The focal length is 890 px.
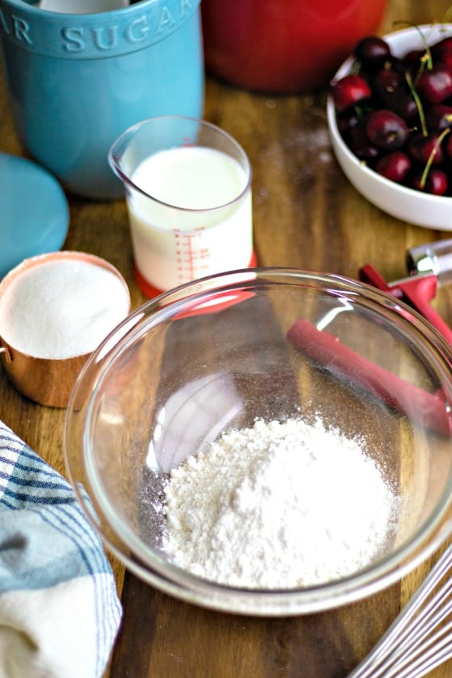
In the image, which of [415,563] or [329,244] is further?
[329,244]

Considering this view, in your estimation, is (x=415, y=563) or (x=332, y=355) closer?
(x=415, y=563)

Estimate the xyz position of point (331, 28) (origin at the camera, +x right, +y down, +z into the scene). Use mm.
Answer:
(114, -335, 962)

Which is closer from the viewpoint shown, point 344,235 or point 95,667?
point 95,667

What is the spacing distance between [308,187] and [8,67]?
0.33 meters

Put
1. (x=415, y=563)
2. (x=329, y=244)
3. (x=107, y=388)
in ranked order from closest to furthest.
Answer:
(x=415, y=563) → (x=107, y=388) → (x=329, y=244)

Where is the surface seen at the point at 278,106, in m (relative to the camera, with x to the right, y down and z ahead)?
(0.06, -0.27, 1.04)

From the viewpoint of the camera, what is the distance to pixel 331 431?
750mm

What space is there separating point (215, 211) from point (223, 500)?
27 centimetres

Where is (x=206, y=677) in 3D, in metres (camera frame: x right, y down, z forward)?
(-0.01, 0.25, 0.65)

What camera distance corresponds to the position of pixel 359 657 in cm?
66

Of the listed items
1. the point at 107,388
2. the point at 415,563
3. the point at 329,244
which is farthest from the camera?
the point at 329,244

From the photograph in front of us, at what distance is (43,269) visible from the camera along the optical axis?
0.82 meters

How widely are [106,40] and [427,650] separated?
0.58m

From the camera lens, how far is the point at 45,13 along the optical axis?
770 mm

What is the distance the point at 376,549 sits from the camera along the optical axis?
2.16 ft

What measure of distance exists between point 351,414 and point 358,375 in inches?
1.4

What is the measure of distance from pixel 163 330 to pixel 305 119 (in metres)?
0.39

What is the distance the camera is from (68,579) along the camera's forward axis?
63 centimetres

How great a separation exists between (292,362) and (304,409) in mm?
44

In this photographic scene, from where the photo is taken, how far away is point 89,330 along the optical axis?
0.77 metres

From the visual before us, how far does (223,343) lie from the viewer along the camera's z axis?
784mm

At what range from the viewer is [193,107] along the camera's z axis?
94cm
